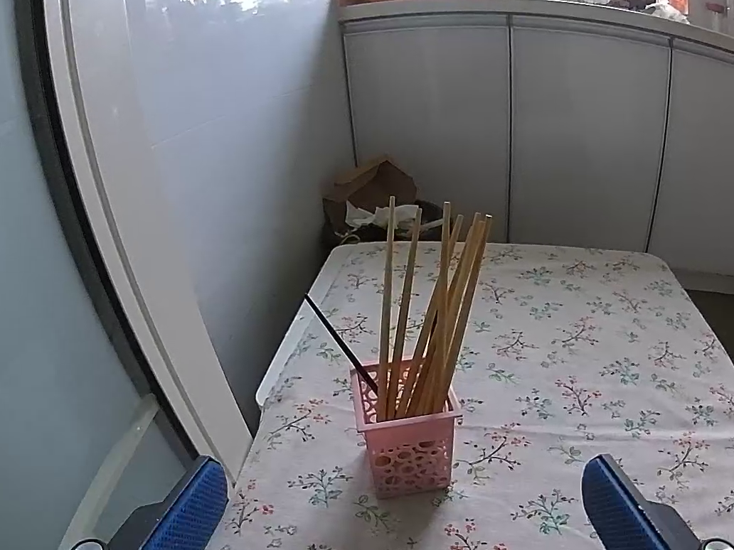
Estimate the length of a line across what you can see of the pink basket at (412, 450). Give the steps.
True span ≈ 7.0 cm
Opposite edges: (362, 435), (455, 422)
Span in pixels = √((455 − 362)² + (435 − 422)²) = 94 px
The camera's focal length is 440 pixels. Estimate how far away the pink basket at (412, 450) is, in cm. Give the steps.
Distance = focal length × true span ÷ span in pixels = 440 × 7.0 ÷ 94 = 32.8 cm
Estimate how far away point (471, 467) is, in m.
0.396
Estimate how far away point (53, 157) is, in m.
0.184
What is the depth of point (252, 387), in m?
0.674
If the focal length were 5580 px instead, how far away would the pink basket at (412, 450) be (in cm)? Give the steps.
Distance = focal length × true span ÷ span in pixels = 5580 × 7.0 ÷ 94 = 415.5 cm
